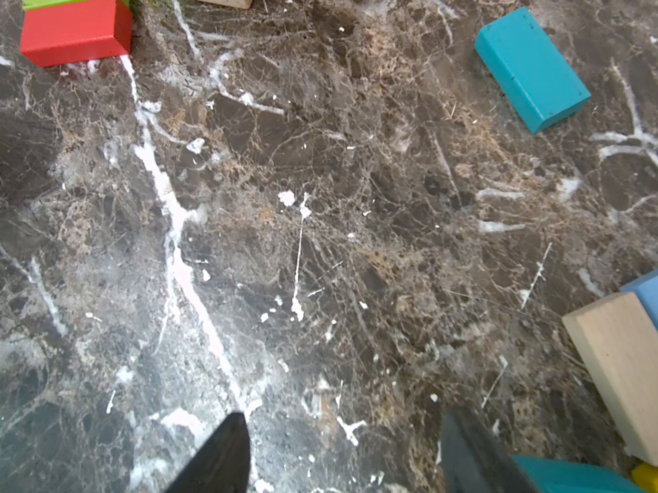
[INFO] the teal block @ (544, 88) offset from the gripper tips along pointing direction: 13 centimetres
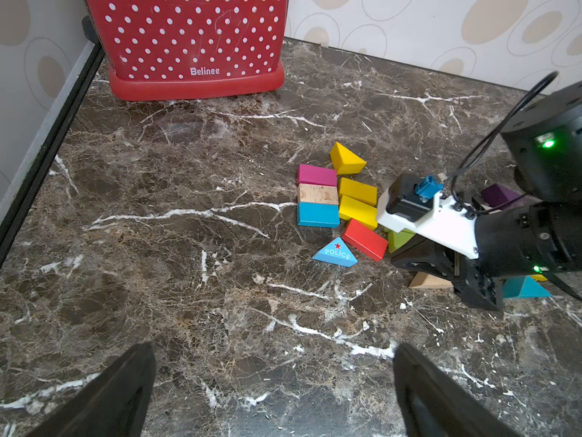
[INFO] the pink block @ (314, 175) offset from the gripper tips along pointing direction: 30 centimetres
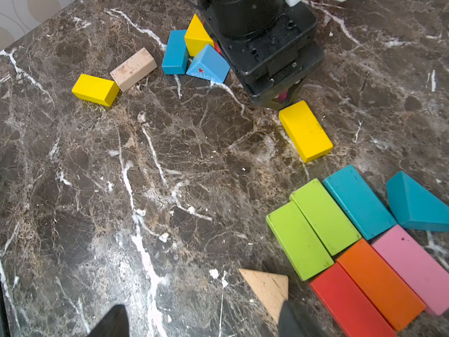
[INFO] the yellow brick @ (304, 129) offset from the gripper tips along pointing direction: 18 centimetres
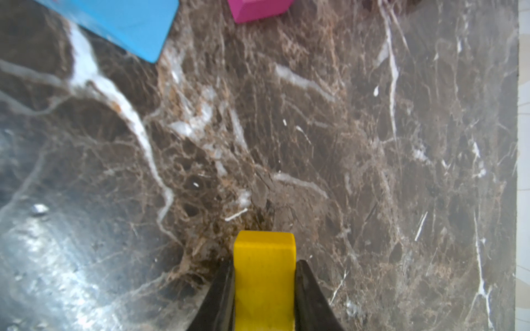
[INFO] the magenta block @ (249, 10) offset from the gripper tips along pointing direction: 4 centimetres
